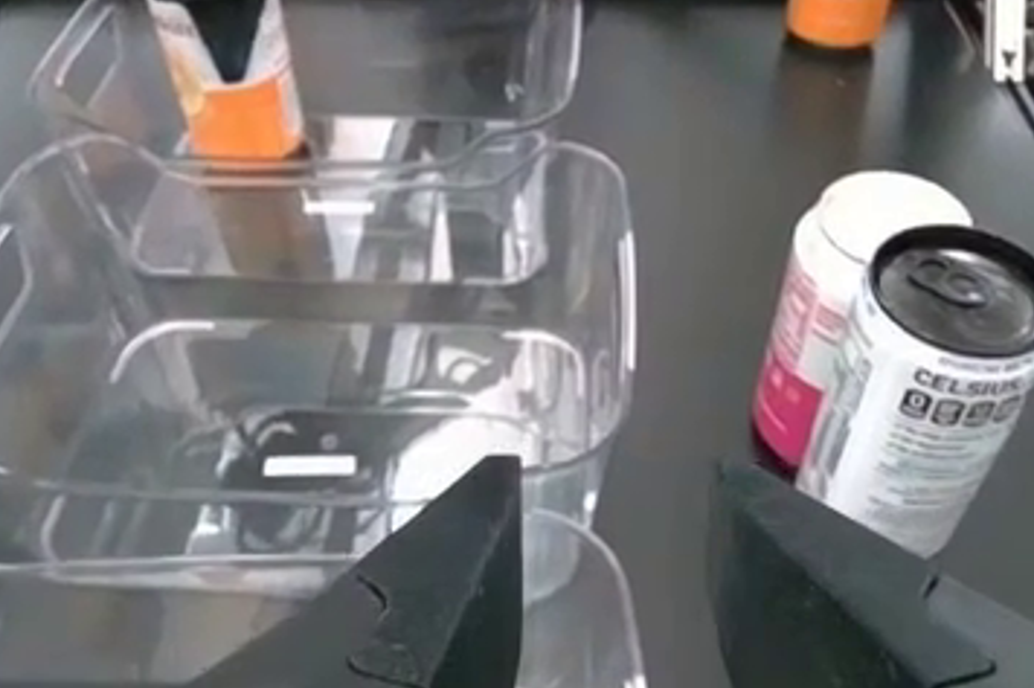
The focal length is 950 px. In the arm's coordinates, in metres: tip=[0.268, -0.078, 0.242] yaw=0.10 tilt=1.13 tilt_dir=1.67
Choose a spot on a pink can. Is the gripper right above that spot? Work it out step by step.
Pink can: at (875, 204)
Where the gripper would land: below the picture
Offset right in the picture: about 0.117 m
Offset up in the picture: about 0.222 m
Picture right, in the arm's axes = (cos(yaw), sin(yaw)) = (cos(0.10), sin(0.10)) = (0.995, 0.100)
Picture up, in the arm's axes = (-sin(yaw), cos(yaw)) = (-0.100, 0.995)
Move = offset right * picture right + offset up * picture up = 0.117 * (0.995, 0.100) + 0.222 * (-0.100, 0.995) = (0.094, 0.233) m
Target = tip + move = (0.268, -0.078) + (0.094, 0.233) = (0.362, 0.155) m
Length of the move = sqrt(0.094^2 + 0.233^2) = 0.251 m
Lined up (within 0.02 m)? 0.251 >= 0.02, so no
